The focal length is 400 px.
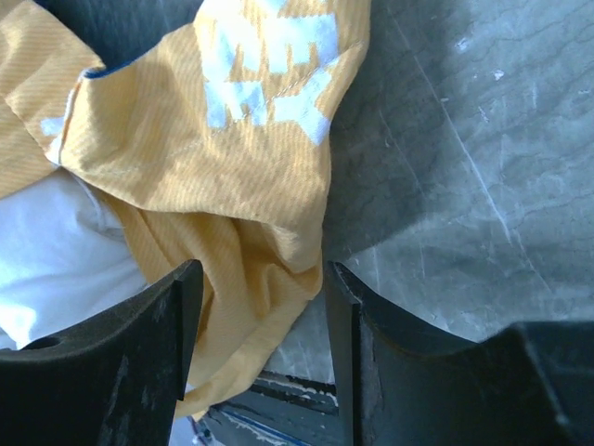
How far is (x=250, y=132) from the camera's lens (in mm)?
139

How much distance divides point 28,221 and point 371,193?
0.143 meters

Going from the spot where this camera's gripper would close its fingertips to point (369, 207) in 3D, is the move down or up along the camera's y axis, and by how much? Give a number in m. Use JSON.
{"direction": "up", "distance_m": 0.025}

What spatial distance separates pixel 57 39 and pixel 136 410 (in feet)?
0.609

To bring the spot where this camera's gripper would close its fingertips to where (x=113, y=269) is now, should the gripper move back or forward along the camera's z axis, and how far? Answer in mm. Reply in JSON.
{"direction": "forward", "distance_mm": 26}

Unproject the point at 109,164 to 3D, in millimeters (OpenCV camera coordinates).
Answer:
(-71, -22, 149)

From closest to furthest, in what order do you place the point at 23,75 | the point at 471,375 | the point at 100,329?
1. the point at 471,375
2. the point at 100,329
3. the point at 23,75

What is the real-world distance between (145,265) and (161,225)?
0.020m

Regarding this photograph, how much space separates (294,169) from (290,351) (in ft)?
0.608

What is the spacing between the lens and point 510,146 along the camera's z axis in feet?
0.414

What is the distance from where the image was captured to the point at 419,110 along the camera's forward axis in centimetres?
14.2

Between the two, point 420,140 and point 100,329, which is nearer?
point 100,329

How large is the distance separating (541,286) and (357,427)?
0.086 m

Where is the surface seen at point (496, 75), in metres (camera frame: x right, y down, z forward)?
(0.059, -0.043, 0.120)

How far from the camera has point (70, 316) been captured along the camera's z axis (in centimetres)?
16.7

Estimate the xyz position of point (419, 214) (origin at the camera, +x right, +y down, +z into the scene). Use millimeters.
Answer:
(48, -3, 160)

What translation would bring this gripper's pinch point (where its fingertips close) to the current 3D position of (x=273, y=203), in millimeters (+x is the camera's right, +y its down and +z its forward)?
(4, -24, -11)

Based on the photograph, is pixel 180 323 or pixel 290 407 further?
pixel 290 407

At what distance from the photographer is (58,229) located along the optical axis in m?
0.162

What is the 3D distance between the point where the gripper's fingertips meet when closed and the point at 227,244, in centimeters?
3.9

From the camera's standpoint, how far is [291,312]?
23.2 centimetres

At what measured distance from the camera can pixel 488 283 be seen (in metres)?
0.151

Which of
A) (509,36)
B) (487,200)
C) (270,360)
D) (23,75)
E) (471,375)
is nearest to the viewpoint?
(471,375)

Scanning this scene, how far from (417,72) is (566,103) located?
4.5 cm

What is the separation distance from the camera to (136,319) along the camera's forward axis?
0.282ft

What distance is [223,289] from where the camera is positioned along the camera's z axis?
180 mm
